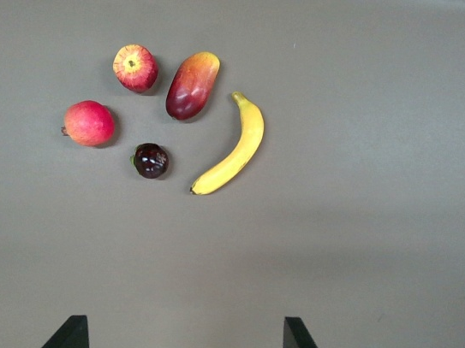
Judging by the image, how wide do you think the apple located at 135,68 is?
7.2 cm.

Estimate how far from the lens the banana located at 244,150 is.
56.0 cm.

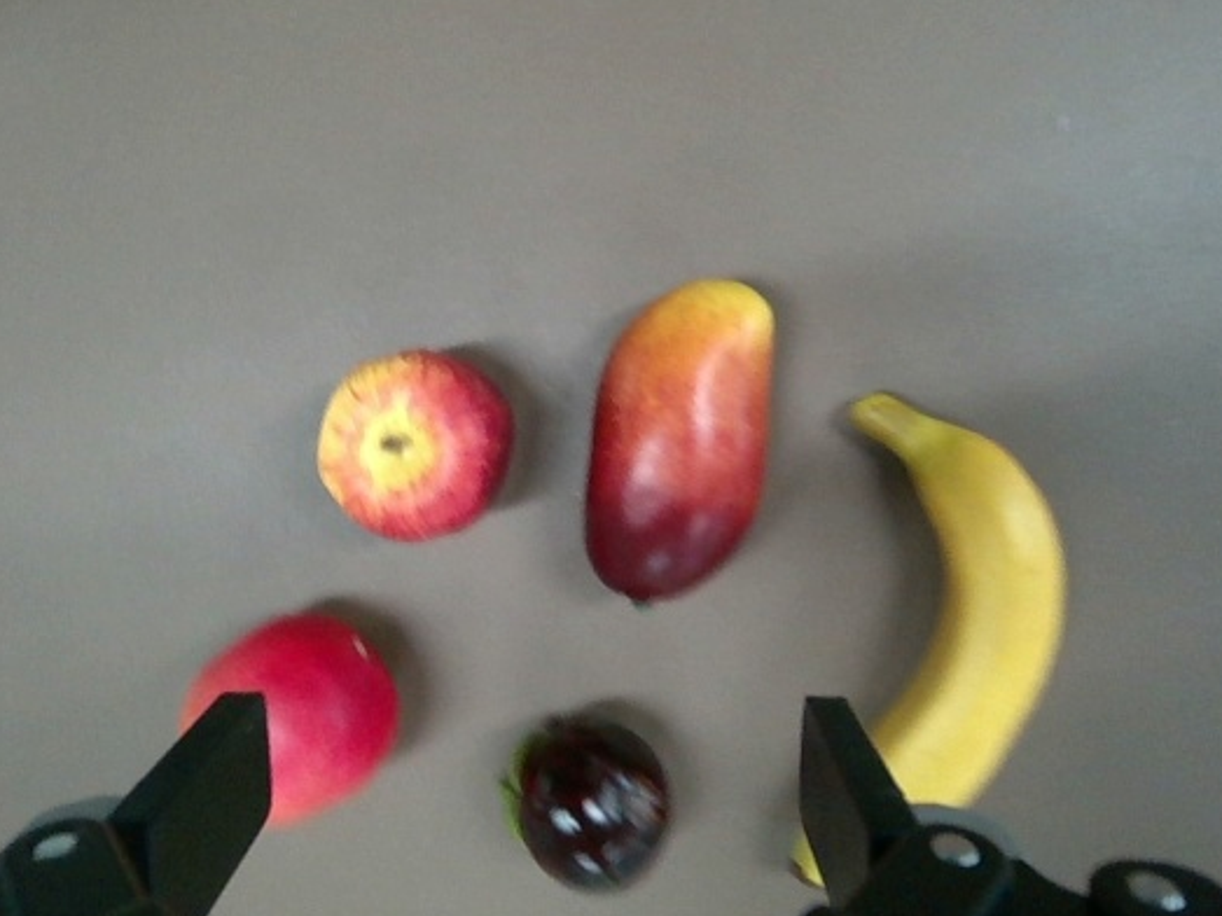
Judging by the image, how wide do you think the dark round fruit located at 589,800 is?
5.9 cm.

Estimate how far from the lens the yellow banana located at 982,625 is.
32.6 cm.

